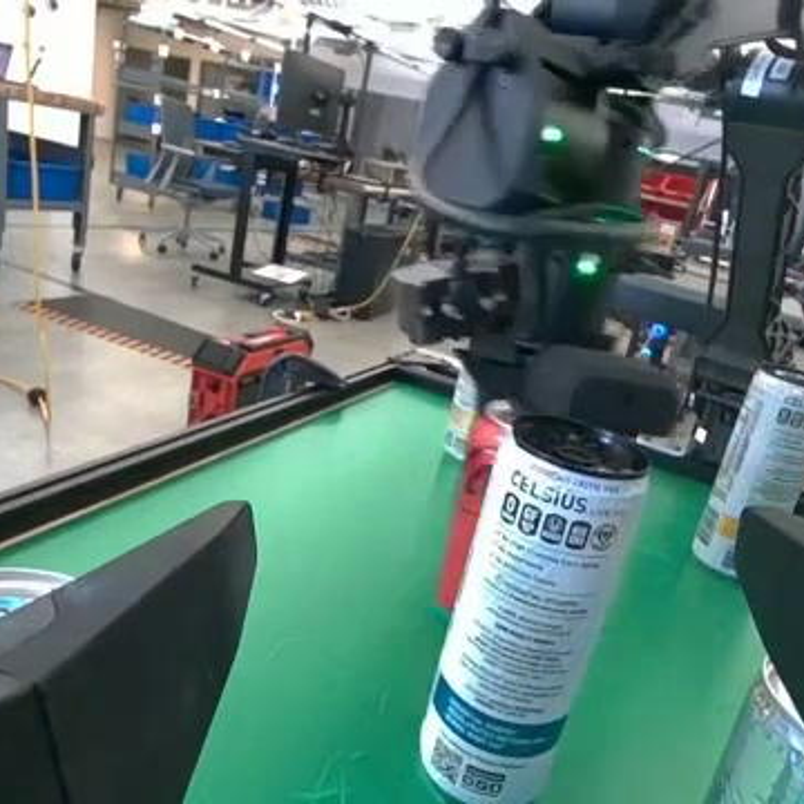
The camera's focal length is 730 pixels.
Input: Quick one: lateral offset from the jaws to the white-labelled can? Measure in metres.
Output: right by 0.023 metres
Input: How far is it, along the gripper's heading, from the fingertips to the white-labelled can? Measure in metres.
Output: 0.121 metres
